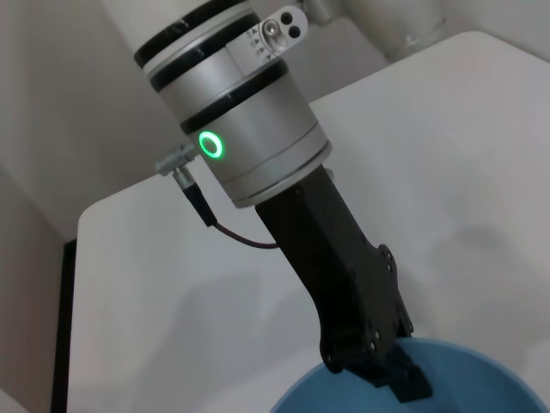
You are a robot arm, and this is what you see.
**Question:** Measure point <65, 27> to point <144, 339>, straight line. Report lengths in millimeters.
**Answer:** Best guess: 1002 mm.

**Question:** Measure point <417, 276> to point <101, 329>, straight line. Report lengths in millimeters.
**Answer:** Best guess: 322 mm.

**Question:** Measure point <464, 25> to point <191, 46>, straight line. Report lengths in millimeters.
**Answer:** Best guess: 573 mm.

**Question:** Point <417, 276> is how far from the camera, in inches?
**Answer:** It's about 17.7 in away.

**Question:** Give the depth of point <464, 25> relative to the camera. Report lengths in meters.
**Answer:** 0.701 m.

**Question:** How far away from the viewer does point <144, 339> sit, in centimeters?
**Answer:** The camera is 51.0 cm from point <144, 339>.

